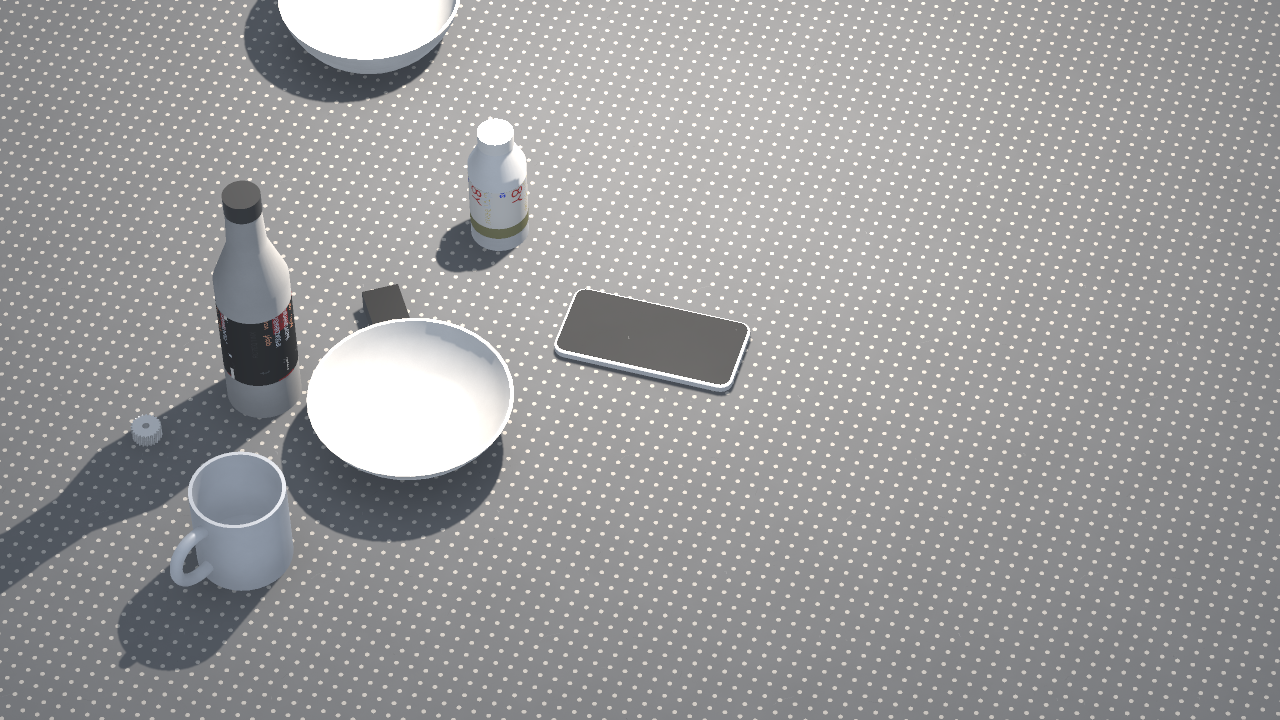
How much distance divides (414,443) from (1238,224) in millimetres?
720

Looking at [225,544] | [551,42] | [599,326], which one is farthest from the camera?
[551,42]

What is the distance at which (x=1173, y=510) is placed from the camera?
3.17 m

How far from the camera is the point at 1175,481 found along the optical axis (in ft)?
10.46

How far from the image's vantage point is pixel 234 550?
121.45 inches

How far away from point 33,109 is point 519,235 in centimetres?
45.1

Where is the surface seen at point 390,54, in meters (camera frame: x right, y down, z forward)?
(-0.212, -0.260, 3.425)

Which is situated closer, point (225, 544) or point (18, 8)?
point (225, 544)

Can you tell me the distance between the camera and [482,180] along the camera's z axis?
3292 mm

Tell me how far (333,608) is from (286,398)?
0.20m

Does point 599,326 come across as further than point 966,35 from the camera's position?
No

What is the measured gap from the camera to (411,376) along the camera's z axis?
3254 mm

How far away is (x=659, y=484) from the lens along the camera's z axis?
318.9 cm

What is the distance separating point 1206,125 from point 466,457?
0.73 m

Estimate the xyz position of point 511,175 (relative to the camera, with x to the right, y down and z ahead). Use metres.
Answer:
(-0.105, -0.151, 3.291)

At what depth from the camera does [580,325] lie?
328.8cm

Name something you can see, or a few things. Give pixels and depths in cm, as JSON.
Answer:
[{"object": "bottle", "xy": [255, 311], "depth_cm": 313.9}, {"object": "phone", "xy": [652, 340], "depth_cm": 327.7}]

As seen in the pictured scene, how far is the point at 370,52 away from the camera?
349.9cm
